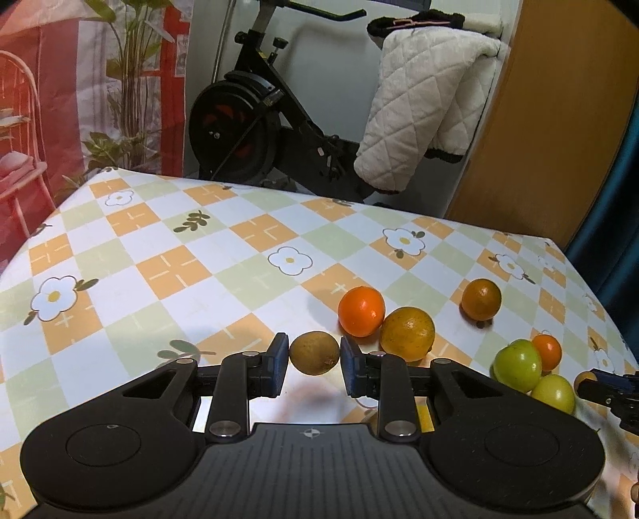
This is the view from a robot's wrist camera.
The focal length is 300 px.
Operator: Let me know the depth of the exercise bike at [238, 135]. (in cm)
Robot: That's 105.9 centimetres.
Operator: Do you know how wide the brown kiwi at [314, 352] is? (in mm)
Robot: Just about 24 millimetres.
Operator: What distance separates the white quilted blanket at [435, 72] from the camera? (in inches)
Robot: The white quilted blanket at [435, 72] sits about 21.7 inches away.
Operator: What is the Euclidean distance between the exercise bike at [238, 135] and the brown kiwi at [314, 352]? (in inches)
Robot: They're about 43.9 inches apart.
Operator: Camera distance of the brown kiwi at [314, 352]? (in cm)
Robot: Close to 14.1 centimetres.
